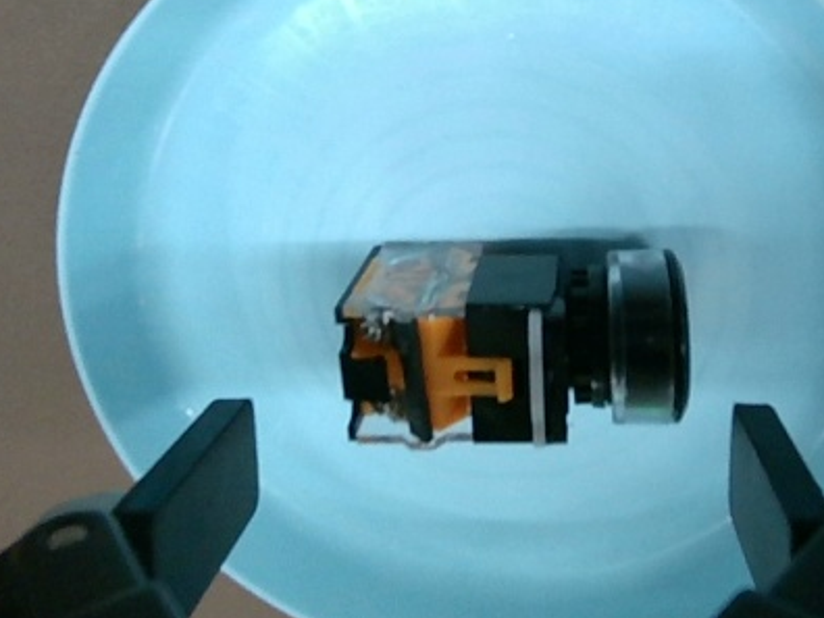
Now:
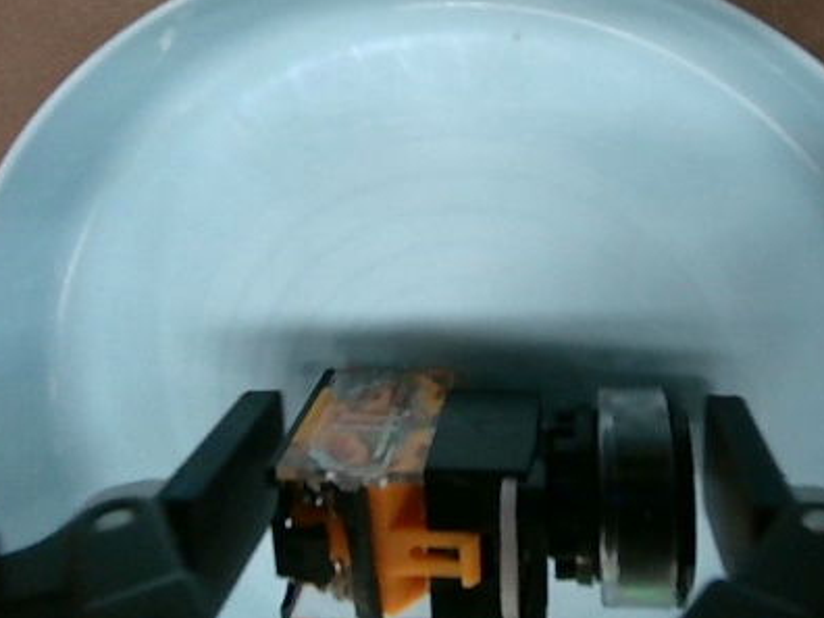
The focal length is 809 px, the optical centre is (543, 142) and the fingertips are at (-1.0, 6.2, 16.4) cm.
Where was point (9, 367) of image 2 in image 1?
[111, 258]
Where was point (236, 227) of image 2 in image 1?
[294, 125]
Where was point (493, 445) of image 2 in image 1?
[521, 285]
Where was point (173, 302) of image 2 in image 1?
[243, 191]
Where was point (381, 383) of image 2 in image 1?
[423, 254]
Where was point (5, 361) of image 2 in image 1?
[107, 253]
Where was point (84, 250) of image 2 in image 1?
[166, 148]
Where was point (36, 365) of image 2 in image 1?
[132, 258]
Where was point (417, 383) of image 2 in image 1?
[453, 253]
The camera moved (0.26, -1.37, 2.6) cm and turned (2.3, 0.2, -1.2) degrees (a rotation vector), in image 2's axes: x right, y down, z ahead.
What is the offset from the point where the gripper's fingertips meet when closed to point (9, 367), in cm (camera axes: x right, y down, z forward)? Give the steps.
Match in image 1: (111, 258)
Lens distortion: small
With the camera's turn undone = (111, 258) rotated by (-2.3, -0.2, 1.2) degrees = (102, 282)
Parallax in x = 102 − 9 = 93 px
Pixels from centre = 102 − 543 = -441 px
Depth = (focal length × move right − pixels from centre × move ahead) / parallax = (809 × 0.26 − (-441) × 2.6) / 93 = (210.34 − (-1146.6)) / 93 = 1356.94 / 93 = 14.6 cm
Right of the camera ≈ -9.8 cm
Down from the camera ≈ 4.1 cm
Offset = (right, down, depth) − fingertips = (-9.8, 4.1, 14.6) − (-1.0, 6.2, 16.4) = (-8.8, -2.1, -1.8) cm
Between the fingers? no
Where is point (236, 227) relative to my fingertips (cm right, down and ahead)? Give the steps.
Match in image 1: (294, 125)
Lens distortion: small
With the camera's turn undone = (294, 125) rotated by (-2.3, -0.2, 1.2) degrees = (291, 152)
Parallax in y = 152 − 227 = -75 px
Pixels from centre = 152 − 142 = 10 px
Depth = (focal length × move down − pixels from centre × move ahead) / parallax = (809 × (-1.37) − 10 × 2.6) / (-75) = (-1108.33 − 26) / (-75) = -1134.33 / (-75) = 15.1 cm
Right of the camera = (x − centre x) × depth / focal length = (236 − 543) × 15.1 / 809 = -5.7 cm
Down from the camera = (y − centre y) × depth / focal length = (227 − 142) × 15.1 / 809 = 1.6 cm
Offset = (right, down, depth) − fingertips = (-5.7, 1.6, 15.1) − (-1.0, 6.2, 16.4) = (-4.7, -4.6, -1.3) cm
Between the fingers? no
